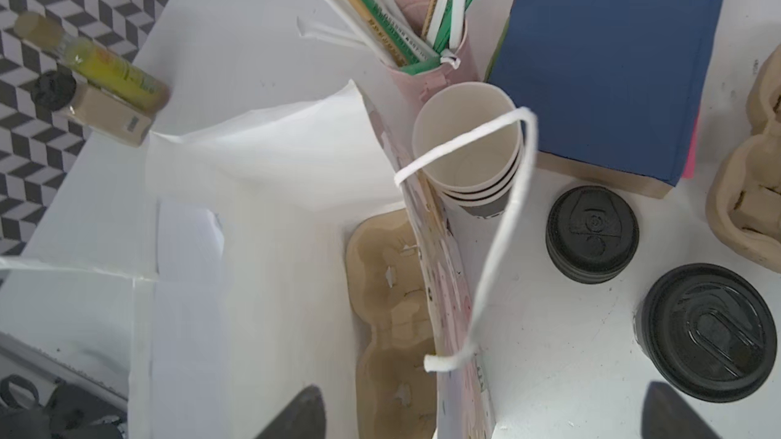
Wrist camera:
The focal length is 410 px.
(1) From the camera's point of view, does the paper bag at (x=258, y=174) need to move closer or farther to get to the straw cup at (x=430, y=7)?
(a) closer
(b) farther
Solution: b
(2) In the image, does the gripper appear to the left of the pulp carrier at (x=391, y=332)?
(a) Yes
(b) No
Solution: b
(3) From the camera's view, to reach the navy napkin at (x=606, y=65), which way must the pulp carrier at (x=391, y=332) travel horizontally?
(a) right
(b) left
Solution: a
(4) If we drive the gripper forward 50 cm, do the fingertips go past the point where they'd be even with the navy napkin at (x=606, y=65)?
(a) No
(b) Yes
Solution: b
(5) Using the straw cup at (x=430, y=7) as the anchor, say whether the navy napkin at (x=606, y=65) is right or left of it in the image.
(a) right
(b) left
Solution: a
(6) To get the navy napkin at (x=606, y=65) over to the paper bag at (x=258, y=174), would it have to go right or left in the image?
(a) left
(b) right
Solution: a
